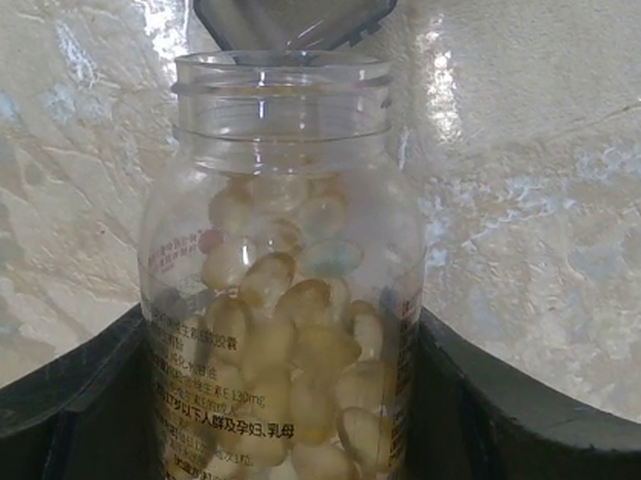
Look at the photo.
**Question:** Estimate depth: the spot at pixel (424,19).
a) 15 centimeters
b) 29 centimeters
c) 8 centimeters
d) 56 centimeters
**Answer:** a) 15 centimeters

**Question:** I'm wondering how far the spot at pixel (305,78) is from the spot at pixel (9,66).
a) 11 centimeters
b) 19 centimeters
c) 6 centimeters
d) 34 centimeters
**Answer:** a) 11 centimeters

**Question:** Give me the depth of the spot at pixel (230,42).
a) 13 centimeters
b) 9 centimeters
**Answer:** a) 13 centimeters

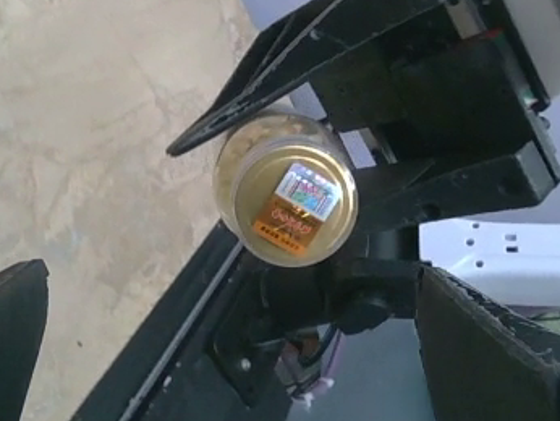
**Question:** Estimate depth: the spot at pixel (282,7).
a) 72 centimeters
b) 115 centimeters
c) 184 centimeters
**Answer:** a) 72 centimeters

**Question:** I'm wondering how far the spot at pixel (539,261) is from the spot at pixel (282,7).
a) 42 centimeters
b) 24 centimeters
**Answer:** a) 42 centimeters

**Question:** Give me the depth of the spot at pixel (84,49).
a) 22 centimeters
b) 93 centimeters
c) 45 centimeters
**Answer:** c) 45 centimeters

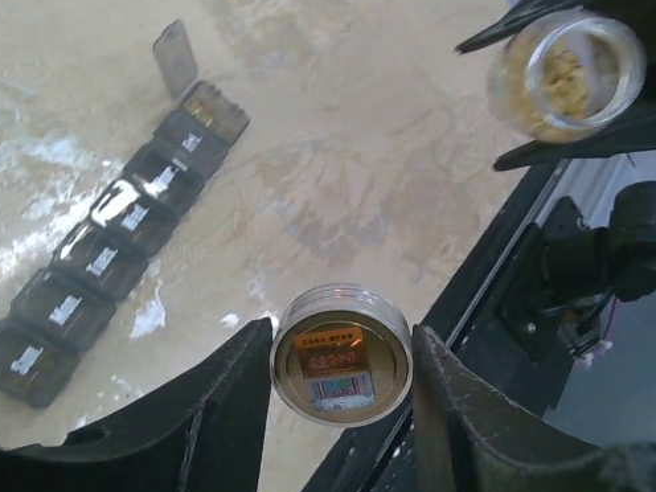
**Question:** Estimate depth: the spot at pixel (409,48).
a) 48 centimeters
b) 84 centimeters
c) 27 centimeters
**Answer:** a) 48 centimeters

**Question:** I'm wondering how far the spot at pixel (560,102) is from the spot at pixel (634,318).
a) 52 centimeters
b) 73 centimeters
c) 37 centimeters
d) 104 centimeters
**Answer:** a) 52 centimeters

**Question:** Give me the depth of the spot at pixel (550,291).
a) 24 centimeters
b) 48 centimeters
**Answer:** b) 48 centimeters

